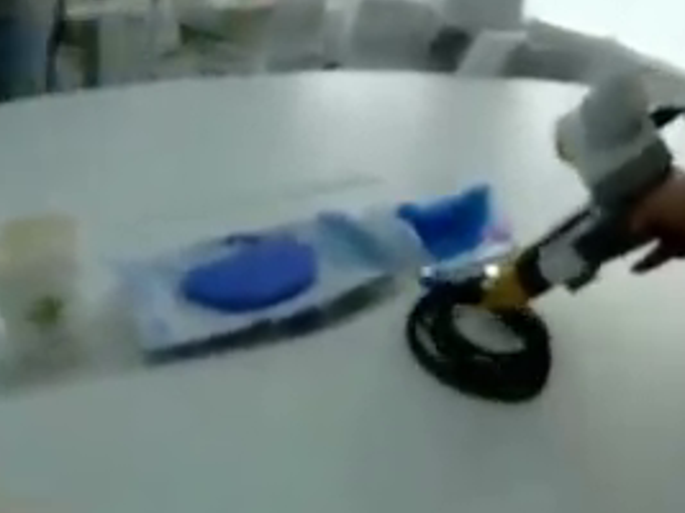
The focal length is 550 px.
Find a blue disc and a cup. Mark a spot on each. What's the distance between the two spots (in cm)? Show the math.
Blue disc: at (262, 273), depth ~ 41.0 cm
Cup: at (34, 247), depth ~ 28.9 cm
Difference in the image plane ~ 12.5 cm
Depth difference = 41.0 - 28.9 = 12.1 cm
Distance = sqrt(difference in the image plane**2 + depth difference**2) = sqrt(12.5**2 + 12.1**2) = 17.4 cm
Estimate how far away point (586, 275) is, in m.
0.357
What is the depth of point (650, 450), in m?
0.315
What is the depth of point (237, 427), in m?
0.300
